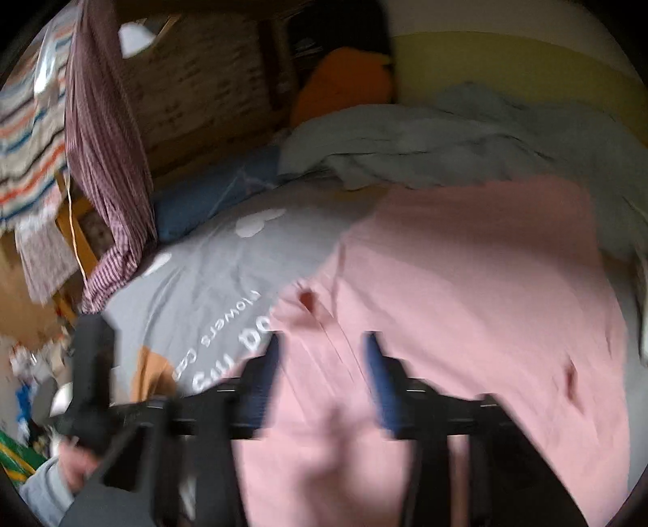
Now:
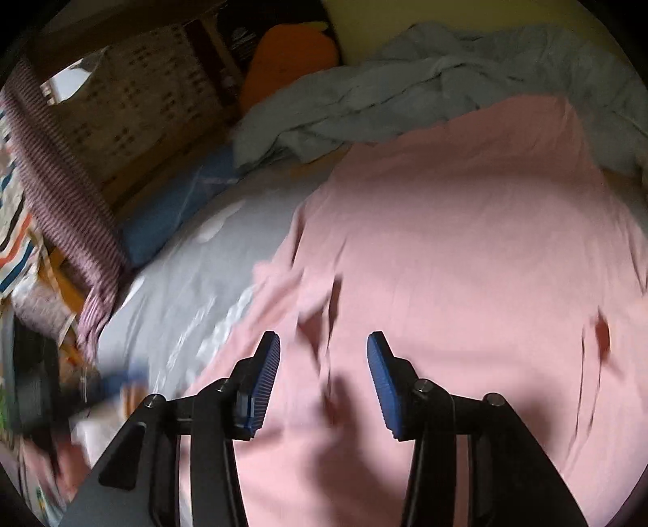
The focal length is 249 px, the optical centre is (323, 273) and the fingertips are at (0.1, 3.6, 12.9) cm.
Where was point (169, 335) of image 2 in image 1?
[204, 315]
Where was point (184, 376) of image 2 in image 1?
[220, 359]
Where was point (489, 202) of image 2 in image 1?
[501, 260]
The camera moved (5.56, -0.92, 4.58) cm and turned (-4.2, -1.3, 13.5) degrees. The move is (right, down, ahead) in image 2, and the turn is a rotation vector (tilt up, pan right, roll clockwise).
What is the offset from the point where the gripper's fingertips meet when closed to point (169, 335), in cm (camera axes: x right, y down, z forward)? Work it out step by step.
In image 1: (204, 315)
Lens distortion: too large to triangulate
Depth by eye ≈ 25.8 cm
Right of the camera ≈ -19.1 cm
Down from the camera ≈ 7.7 cm
Offset = (right, down, depth) - fingertips = (-19.1, 7.7, 25.8) - (0.1, 3.6, 12.9) = (-19.2, 4.1, 12.9) cm
Between the fingers? no
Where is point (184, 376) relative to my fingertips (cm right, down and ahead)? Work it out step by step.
In image 1: (220, 359)
Lens distortion: too large to triangulate
Depth by eye ≈ 20.5 cm
Right of the camera ≈ -13.9 cm
Down from the camera ≈ 10.3 cm
Offset = (right, down, depth) - fingertips = (-13.9, 10.3, 20.5) - (0.1, 3.6, 12.9) = (-14.0, 6.7, 7.6) cm
Between the fingers? no
